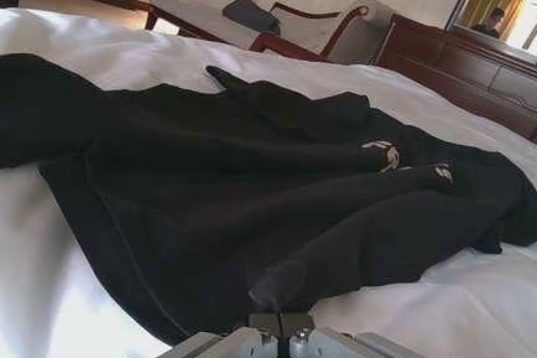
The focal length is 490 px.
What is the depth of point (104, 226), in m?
0.292
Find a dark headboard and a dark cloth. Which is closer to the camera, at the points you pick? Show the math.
Dark headboard: pixel (512, 92), depth ≈ 287.7 cm
Dark cloth: pixel (243, 11), depth ≈ 393.9 cm
Depths: 287.7 < 393.9
Answer: dark headboard
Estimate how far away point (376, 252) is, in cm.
36.8
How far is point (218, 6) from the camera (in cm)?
449.7
